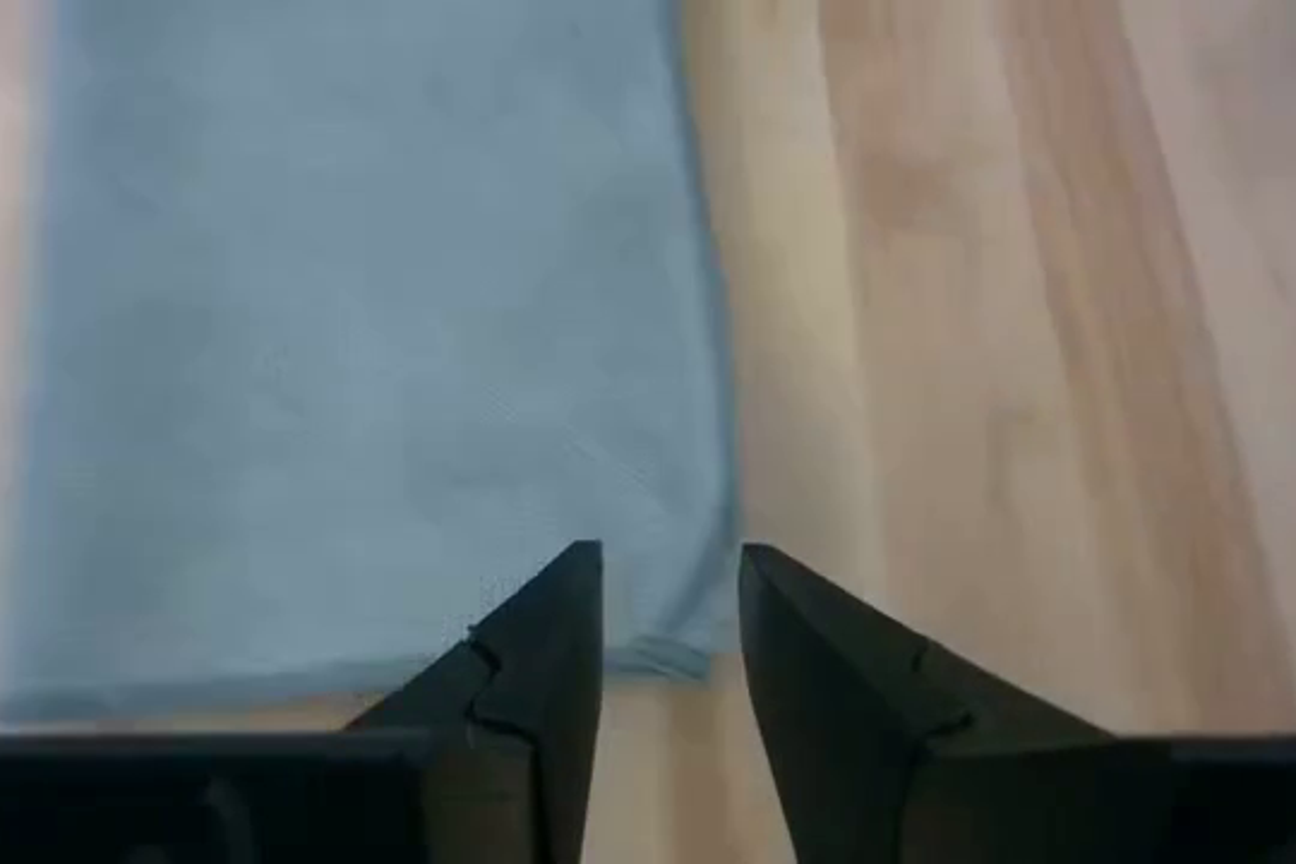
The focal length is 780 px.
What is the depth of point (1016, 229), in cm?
17.4
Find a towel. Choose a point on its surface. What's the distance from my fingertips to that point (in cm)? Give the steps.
Where the fingertips would meet: at (673, 574), depth ≈ 11.0 cm
Towel: at (380, 356), depth ≈ 16.8 cm
Forward = object depth - fingertip depth = 16.8 - 11.0 = 5.8 cm
Right of the fingertips ≈ -5.8 cm
Down from the fingertips ≈ -3.7 cm
Straight-line distance = √(forward² + right² + down²) = √(5.8² + (-5.8)² + (-3.7)²) = 9.0 cm
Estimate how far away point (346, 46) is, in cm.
18.7
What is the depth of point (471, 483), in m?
0.161
